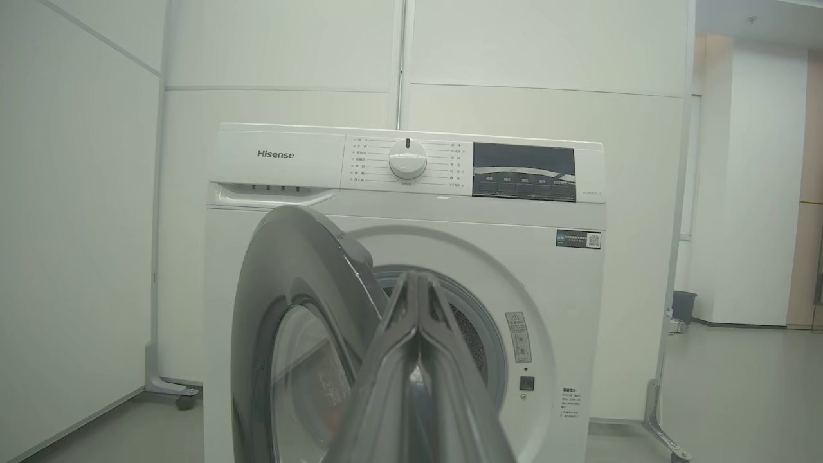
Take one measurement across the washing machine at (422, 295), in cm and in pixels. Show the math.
Actual size ≈ 56.4 cm
Endpoints: (205, 292), (599, 299)
Size in pixels = √((599 − 205)² + (299 − 292)²) = 394 px
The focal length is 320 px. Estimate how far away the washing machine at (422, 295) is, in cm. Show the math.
Distance = focal length × actual size / size in pixels = 320 × 56.4 / 394 = 45.8 cm
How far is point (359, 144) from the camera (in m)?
0.45
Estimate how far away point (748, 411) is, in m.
1.24
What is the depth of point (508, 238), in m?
0.44
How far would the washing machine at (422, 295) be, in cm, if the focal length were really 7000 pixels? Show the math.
Distance = focal length × actual size / size in pixels = 7000 × 56.4 / 394 = 1002.0 cm
